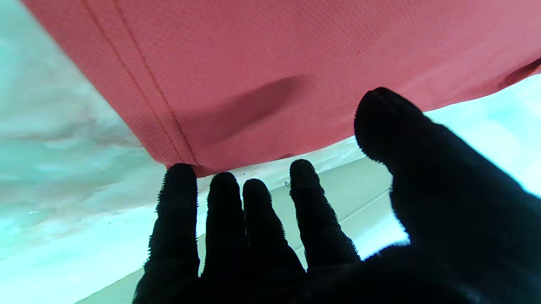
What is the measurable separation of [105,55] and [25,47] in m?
0.019

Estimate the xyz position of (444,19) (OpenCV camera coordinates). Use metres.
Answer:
(0.095, -0.074, 0.126)

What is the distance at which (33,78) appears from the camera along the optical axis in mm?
72

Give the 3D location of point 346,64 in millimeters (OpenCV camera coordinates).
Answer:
(41, -48, 127)

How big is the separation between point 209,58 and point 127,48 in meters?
0.028

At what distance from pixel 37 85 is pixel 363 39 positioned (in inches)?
5.27

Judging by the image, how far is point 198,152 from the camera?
0.140m

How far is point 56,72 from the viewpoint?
0.241ft

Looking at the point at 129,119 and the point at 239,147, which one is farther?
the point at 239,147

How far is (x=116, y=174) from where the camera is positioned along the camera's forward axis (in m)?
0.131

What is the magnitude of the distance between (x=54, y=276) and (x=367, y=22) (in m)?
0.315

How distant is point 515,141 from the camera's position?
42.9 cm

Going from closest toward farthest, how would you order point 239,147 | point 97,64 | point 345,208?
point 97,64
point 239,147
point 345,208

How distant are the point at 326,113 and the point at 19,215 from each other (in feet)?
0.642

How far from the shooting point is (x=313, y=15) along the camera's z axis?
93 millimetres

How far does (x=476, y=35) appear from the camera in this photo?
6.10 inches

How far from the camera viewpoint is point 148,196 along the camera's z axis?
0.167 meters

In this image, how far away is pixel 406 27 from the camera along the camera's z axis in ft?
0.394

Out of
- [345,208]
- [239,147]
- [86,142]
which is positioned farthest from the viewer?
[345,208]

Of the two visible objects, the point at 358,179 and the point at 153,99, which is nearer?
the point at 153,99

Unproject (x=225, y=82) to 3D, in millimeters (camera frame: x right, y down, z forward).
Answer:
(-21, -31, 104)

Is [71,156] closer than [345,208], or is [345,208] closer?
[71,156]

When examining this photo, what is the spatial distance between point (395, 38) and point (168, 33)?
0.372 ft
